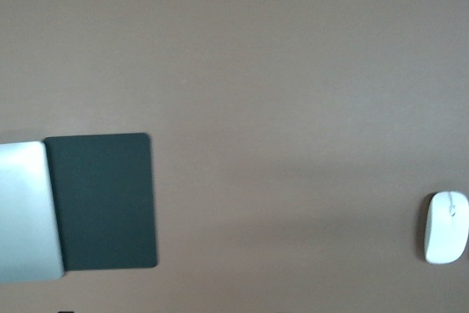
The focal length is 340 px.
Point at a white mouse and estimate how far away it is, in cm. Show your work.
Position in the image: (446, 234)
Opposite edges: (444, 263), (450, 191)
Size in pixels = √((450 − 444)² + (263 − 191)²) = 72 px
Physical size ≈ 11.3 cm
Distance = focal length × physical size ÷ size in pixels = 340 × 11.3 ÷ 72 = 53.4 cm
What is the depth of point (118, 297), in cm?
54.2
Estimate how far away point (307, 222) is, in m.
0.527
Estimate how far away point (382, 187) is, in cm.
52.0
